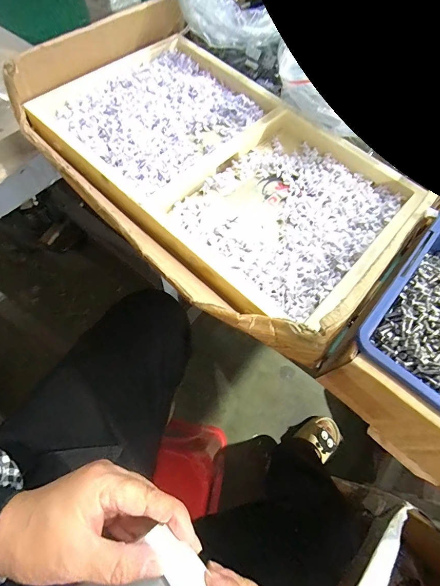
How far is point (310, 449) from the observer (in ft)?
2.62

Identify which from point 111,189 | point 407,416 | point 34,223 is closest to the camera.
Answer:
point 407,416

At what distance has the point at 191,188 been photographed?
269 mm

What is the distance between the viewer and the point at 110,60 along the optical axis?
0.31 meters

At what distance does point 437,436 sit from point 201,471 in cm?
37.1

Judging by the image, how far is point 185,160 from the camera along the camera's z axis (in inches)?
11.22

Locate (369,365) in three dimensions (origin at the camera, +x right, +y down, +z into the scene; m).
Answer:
(0.087, 0.042, 0.174)

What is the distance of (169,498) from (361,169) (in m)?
0.32

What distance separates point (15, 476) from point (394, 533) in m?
0.57

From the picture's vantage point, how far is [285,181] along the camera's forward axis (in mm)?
286

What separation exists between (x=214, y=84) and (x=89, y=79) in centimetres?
12.6

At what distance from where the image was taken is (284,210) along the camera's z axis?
10.61 inches

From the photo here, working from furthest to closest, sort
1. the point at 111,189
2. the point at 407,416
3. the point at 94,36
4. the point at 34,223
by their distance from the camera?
the point at 34,223, the point at 94,36, the point at 111,189, the point at 407,416

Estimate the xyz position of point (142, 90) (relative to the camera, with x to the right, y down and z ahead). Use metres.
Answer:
(-0.075, -0.197, 0.293)

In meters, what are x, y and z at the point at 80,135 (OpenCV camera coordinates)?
(-0.128, -0.145, 0.276)

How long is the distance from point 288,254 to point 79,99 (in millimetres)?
250

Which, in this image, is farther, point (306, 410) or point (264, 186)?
point (306, 410)

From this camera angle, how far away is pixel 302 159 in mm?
297

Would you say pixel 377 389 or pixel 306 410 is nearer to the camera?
pixel 377 389

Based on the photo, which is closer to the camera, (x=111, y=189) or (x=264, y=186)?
(x=111, y=189)

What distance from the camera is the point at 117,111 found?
0.904 feet

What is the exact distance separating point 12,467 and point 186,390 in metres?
0.72

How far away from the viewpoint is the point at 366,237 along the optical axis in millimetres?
253
